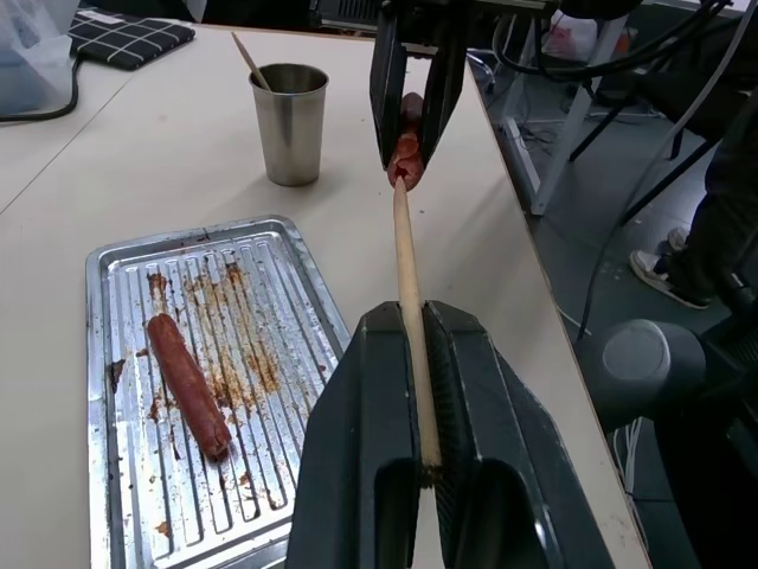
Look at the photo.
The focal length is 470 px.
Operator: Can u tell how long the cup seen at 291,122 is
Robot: 10.1 cm.
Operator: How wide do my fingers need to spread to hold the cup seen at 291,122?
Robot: 5.2 cm.
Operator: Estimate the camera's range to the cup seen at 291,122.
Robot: 38.4 cm.
